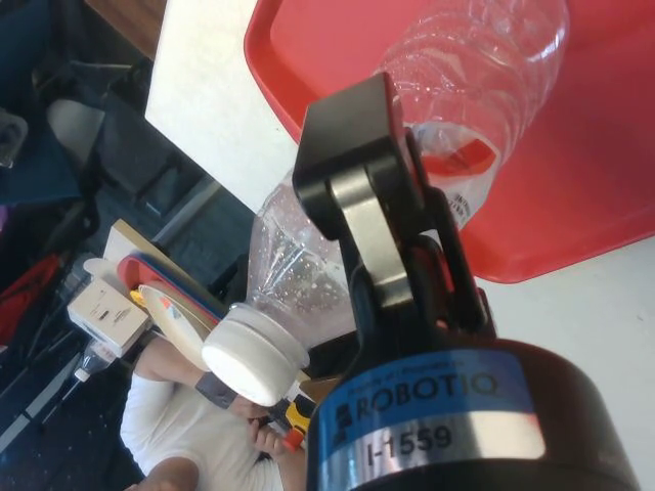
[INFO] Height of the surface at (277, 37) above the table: 0.0cm
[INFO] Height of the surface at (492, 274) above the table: 1.5cm
